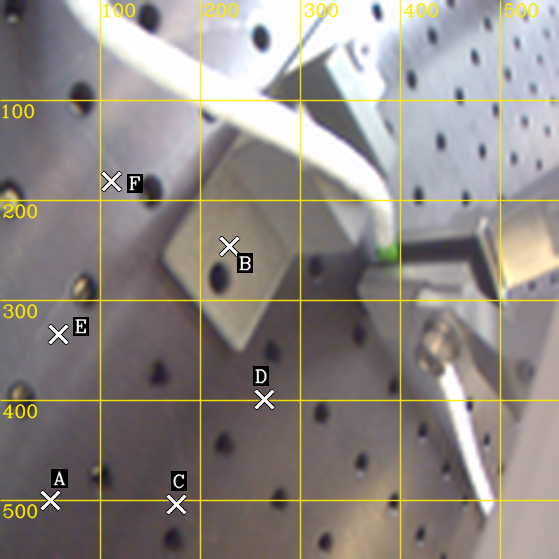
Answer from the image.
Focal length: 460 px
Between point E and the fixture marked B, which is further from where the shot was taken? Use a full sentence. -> Measured from the camera, the farther of the fixture marked B and point E is the fixture marked B.
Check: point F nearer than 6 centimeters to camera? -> no
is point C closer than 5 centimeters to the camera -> no
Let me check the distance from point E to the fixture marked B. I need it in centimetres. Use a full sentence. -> The estimated distance from the fixture marked B to point E is 4.7 centimeters.
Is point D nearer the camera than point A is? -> no
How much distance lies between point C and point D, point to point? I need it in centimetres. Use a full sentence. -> The Euclidean distance from point C to point D measures 3.4 centimeters.
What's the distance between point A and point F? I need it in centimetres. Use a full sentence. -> The actual distance between point A and point F is close to 6.1 centimeters.
